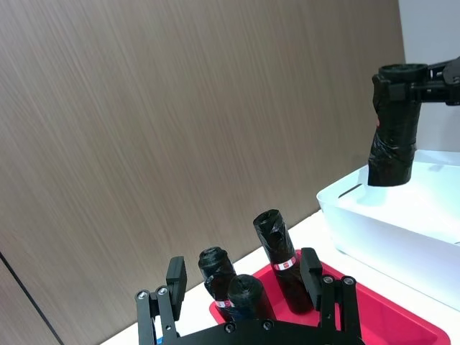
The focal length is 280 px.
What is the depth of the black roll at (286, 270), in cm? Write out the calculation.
True size ≈ 16.1 cm
Endpoints: (264, 212), (303, 312)
Apparent size = sqrt((303 - 264)^2 + (312 - 212)^2) = 107 px
Distance = focal length * true size / apparent size = 280 * 16.1 / 107 = 42.1 cm
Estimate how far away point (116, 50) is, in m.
0.462
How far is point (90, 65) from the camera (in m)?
0.448
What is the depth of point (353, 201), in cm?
57.6
